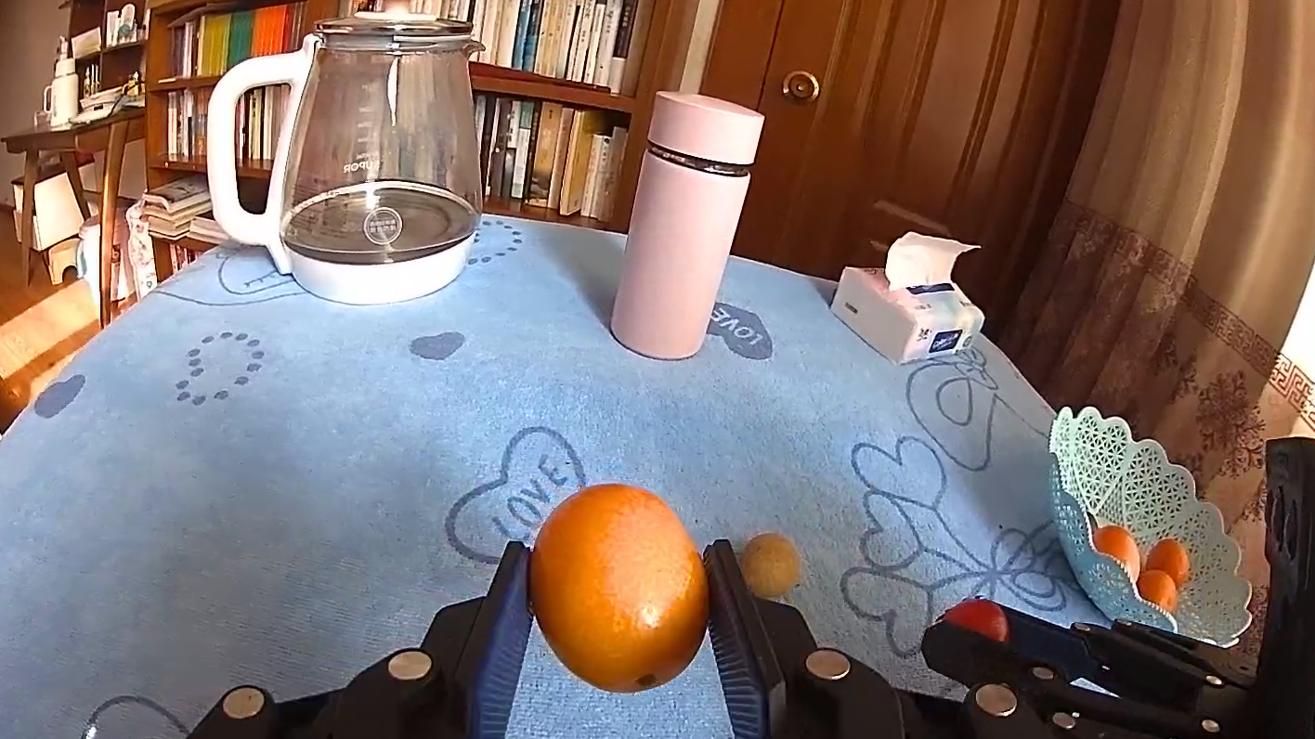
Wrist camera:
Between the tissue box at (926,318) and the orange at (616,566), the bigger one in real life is the tissue box.
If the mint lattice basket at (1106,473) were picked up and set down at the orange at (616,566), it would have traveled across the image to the left.
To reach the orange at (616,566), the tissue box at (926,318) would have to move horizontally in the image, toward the left.
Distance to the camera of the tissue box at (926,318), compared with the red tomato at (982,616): farther.
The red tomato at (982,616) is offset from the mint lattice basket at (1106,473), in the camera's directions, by 25.3 centimetres left, 2.3 centimetres down and 16.2 centimetres back.
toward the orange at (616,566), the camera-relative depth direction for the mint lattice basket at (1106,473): closer
